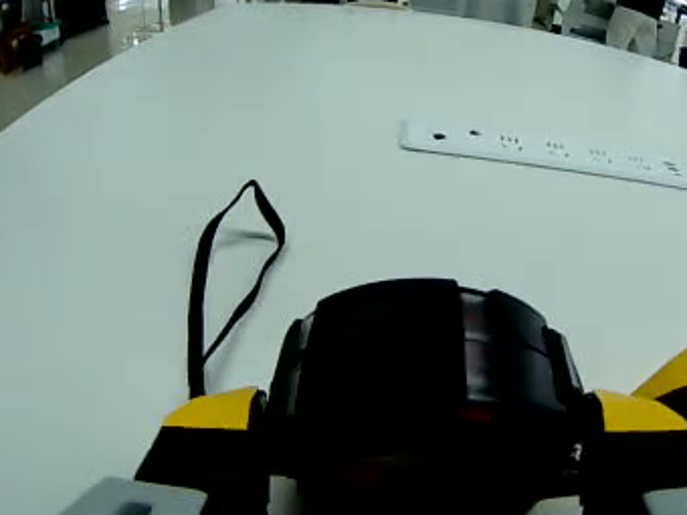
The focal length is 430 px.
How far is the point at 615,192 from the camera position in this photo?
274 millimetres

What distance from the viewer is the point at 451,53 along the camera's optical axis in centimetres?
52.6

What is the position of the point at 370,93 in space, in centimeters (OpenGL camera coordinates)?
(2.3, 15.9, -39.6)

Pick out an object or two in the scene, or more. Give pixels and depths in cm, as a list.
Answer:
- power strip (558, 154): 31.1 cm
- black case (417, 408): 7.6 cm
- strap (199, 285): 20.7 cm

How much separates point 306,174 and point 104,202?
0.15 m

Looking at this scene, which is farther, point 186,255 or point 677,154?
point 677,154

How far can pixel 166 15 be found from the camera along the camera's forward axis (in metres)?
3.68

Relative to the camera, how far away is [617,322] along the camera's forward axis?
0.18 metres

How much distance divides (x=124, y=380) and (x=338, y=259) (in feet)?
0.41

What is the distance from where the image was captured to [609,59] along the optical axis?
23.76 inches

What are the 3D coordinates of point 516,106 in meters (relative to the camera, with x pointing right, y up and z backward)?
(0.173, 0.154, -0.389)

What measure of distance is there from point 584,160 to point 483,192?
4.57 inches

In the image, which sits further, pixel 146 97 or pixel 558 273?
pixel 146 97

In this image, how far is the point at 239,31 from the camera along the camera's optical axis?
0.59 m

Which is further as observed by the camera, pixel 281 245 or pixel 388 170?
pixel 388 170

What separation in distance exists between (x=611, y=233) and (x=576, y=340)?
0.338 feet

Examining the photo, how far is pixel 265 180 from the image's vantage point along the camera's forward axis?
0.916 ft

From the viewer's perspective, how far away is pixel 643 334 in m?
0.18
